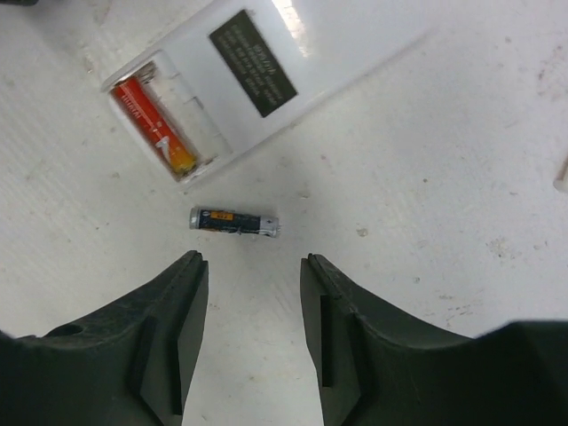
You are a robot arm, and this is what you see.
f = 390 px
Estimate how much forward motion is left before the fingertips draw level with the dark battery seen at (233, 221). No need to be exact. Spell it out.
three centimetres

Does the direction the gripper faces take it within 4 centimetres of the dark battery seen at (233, 221)?
yes

